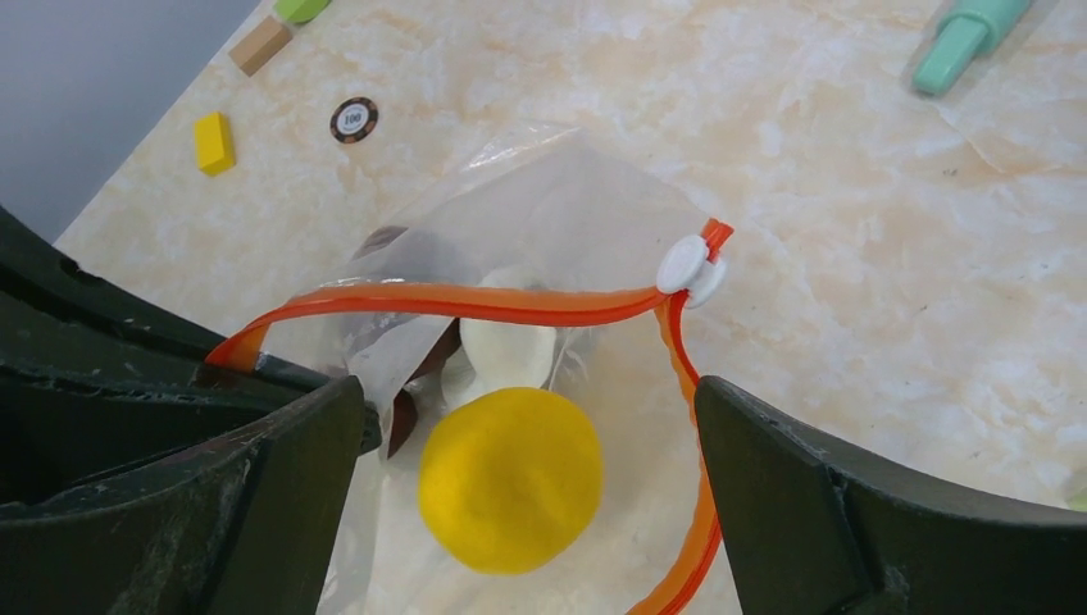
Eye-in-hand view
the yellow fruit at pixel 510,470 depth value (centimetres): 21
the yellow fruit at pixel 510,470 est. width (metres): 0.07
